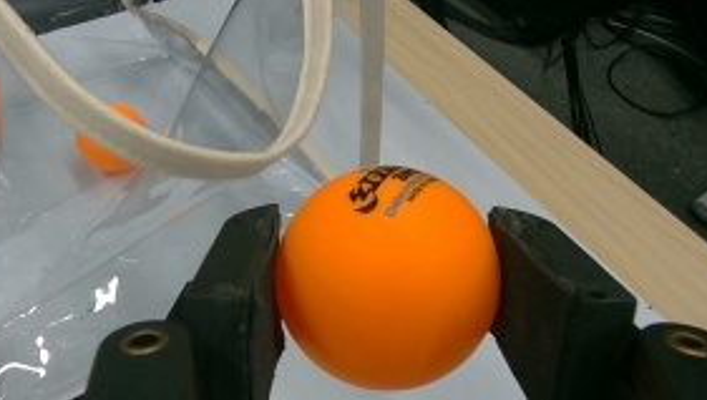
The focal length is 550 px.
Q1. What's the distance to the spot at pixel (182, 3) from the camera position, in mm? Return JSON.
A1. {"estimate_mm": 447}

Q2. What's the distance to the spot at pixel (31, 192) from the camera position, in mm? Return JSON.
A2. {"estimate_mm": 317}

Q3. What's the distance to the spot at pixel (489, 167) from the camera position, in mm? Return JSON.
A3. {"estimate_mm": 374}

